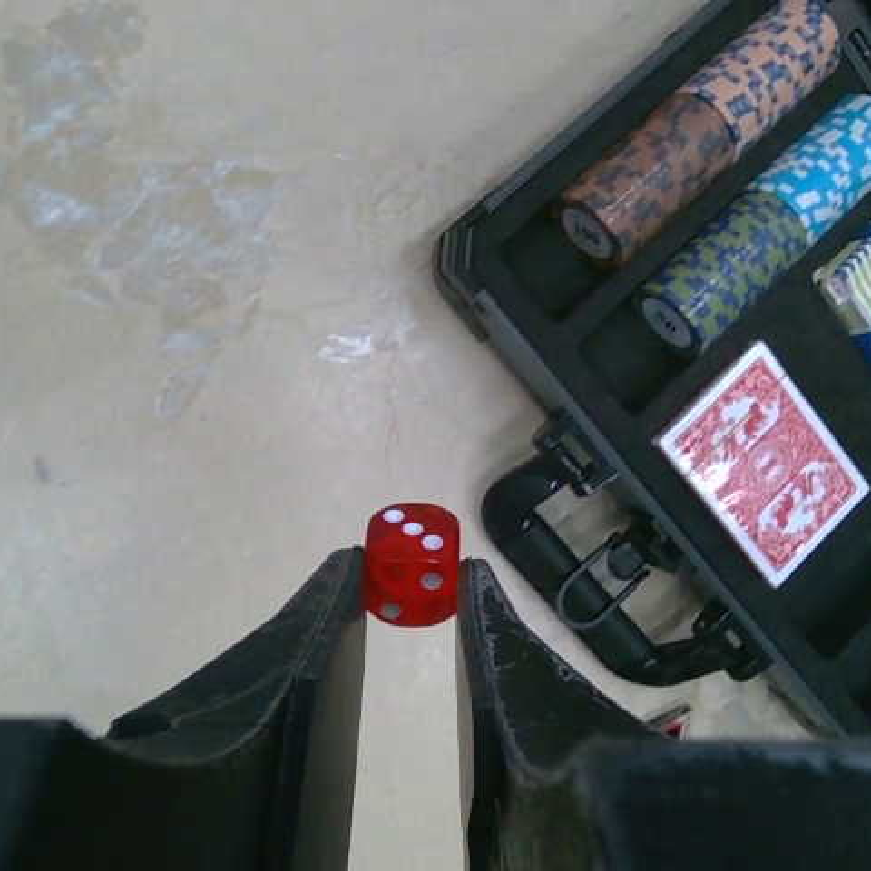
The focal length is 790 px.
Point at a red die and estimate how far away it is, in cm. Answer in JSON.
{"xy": [412, 530], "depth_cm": 14.6}
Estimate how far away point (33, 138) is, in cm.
31.7
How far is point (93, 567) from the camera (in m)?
0.335
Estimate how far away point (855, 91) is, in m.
0.349
